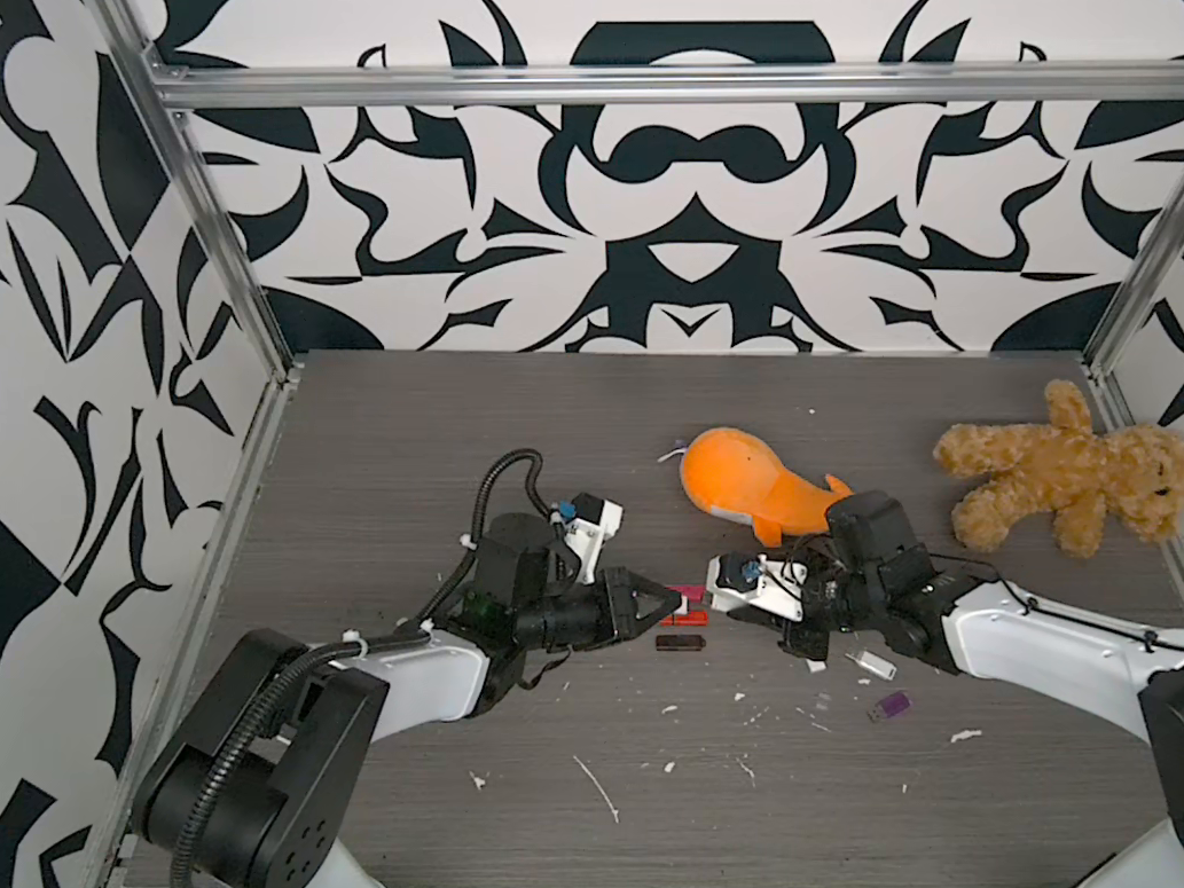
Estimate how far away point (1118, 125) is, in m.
1.01
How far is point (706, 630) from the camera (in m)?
0.96
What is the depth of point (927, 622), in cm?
66.3
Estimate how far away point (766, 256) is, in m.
1.14
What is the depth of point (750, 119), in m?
0.99
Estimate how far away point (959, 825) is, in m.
0.84
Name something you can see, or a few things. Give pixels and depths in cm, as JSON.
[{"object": "white usb drive long", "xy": [870, 662], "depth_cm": 93.4}, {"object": "brown teddy bear", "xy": [1138, 479], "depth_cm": 100.0}]
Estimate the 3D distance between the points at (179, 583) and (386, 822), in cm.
40.2
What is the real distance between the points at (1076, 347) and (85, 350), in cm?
125.4
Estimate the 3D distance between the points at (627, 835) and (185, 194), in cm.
87.0
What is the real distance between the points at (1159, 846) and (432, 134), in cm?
95.3
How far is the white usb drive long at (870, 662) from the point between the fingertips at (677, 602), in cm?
23.1
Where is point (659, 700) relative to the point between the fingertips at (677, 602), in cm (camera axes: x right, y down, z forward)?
-1.8, 11.2, 4.7
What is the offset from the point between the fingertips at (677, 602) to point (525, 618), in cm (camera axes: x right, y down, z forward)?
-13.8, -0.4, -10.7
